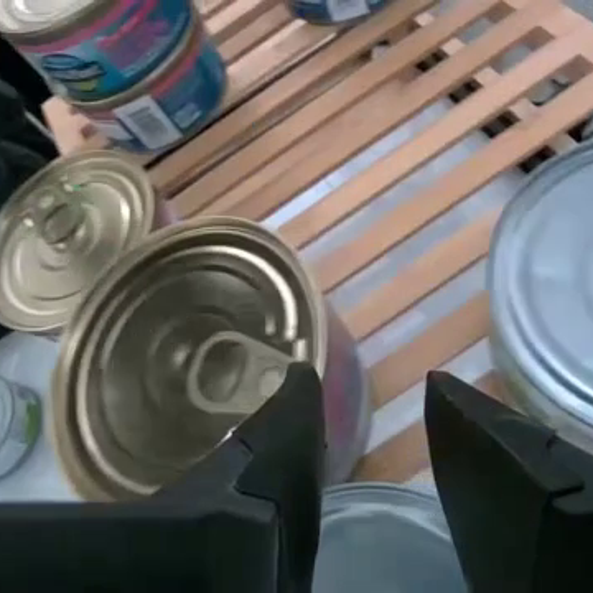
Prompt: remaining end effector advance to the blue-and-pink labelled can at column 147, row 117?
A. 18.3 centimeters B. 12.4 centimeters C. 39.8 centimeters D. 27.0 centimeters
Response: A

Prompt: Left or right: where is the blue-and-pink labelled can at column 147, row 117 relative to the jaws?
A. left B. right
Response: A

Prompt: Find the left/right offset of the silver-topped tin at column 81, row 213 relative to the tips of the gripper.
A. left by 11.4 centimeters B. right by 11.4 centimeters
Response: A

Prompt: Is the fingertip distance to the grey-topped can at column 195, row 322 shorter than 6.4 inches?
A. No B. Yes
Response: B

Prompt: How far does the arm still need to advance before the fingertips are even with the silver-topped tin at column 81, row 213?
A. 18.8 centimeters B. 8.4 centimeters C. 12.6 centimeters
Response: C

